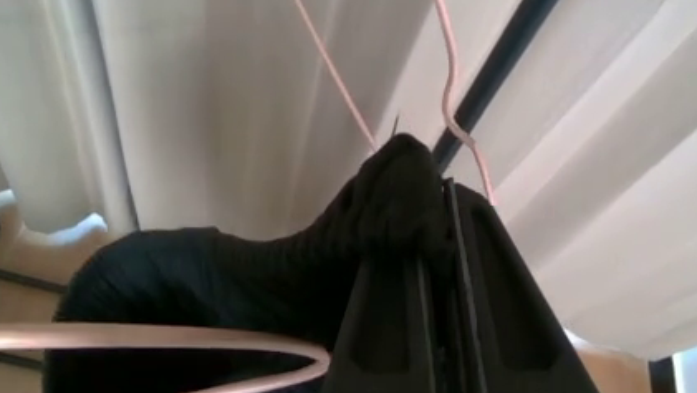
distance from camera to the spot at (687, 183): 79 centimeters
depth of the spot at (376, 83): 76 centimeters
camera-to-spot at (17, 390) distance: 111 centimeters
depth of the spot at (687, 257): 97 centimeters
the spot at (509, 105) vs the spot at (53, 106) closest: The spot at (509, 105)
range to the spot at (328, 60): 79 centimeters
